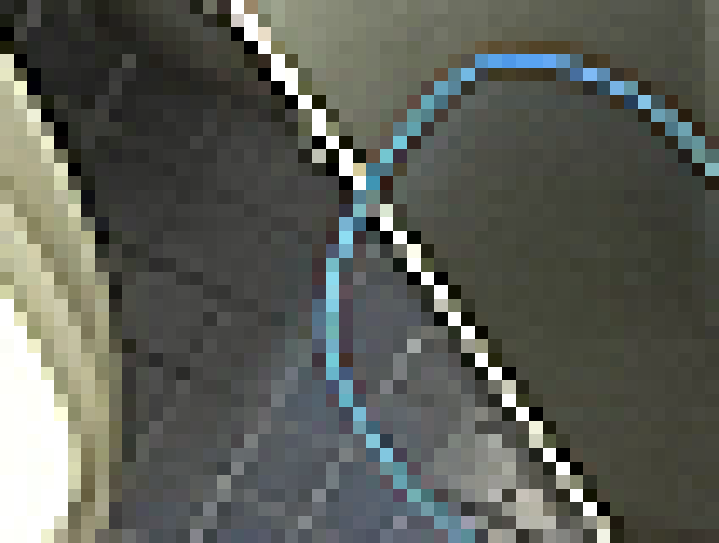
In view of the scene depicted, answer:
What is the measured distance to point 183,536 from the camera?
733 mm

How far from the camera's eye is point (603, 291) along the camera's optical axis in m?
0.362

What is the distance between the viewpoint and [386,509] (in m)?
0.732

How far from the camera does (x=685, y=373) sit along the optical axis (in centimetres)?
36.8

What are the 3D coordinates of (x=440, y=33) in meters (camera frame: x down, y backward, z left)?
(-0.068, -0.349, -0.024)

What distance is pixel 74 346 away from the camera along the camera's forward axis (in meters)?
0.256

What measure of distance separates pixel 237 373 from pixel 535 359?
0.366m

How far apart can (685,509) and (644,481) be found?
17 mm

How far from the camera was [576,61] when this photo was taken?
0.346 m

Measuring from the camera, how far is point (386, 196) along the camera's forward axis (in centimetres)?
35.5

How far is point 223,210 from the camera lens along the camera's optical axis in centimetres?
68.6

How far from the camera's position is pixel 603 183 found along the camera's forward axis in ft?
1.168

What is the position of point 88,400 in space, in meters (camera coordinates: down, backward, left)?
(0.026, -0.257, 0.054)

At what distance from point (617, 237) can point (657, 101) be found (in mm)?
42

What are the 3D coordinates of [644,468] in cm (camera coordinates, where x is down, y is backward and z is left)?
(6.2, -37.3, -9.0)

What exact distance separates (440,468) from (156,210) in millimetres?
223

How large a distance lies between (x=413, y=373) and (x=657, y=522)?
13.51 inches

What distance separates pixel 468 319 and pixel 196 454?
0.391 meters
